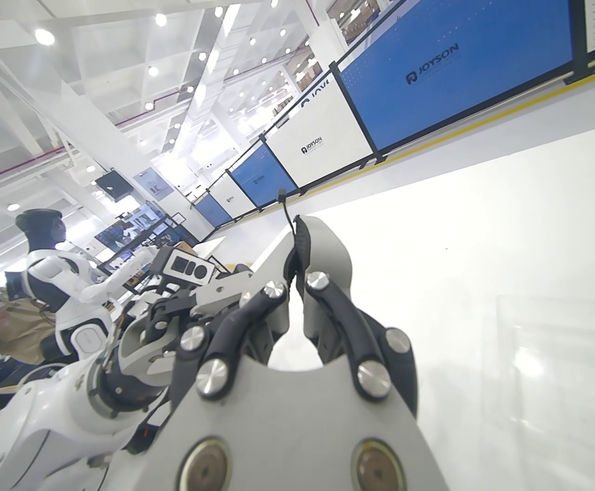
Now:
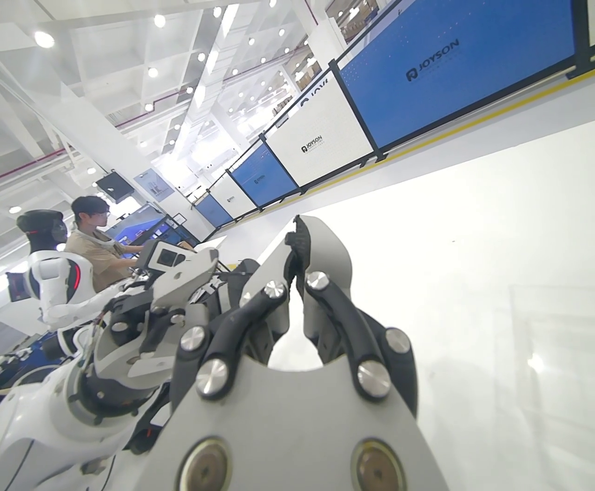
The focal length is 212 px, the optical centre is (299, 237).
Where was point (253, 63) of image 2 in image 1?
[254, 63]
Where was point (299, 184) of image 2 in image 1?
[299, 185]
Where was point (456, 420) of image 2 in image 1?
[444, 422]
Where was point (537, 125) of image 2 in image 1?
[534, 130]
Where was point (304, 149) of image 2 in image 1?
[304, 150]
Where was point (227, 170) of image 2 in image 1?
[226, 170]
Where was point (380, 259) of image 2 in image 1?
[376, 264]
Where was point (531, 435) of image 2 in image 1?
[514, 438]
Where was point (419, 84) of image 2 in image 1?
[419, 87]
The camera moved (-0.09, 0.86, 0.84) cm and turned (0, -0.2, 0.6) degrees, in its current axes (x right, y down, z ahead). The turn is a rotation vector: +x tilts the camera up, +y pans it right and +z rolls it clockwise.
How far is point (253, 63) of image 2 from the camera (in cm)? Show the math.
In image 1: (254, 63)
Lens distortion: small
Without the rotation = (254, 63) rotated by (0, 0.2, -0.6) degrees = (253, 64)
Shift in y = 64 - 63 = 1 px, too small to triangulate
Estimated depth: about 613.3 cm
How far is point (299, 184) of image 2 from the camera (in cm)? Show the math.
In image 1: (299, 185)
Lens distortion: small
Without the rotation = (299, 185) rotated by (0, 0.2, -0.6) degrees = (299, 185)
Shift in y = 185 - 184 = 1 px, too small to triangulate
Estimated depth: about 304.1 cm
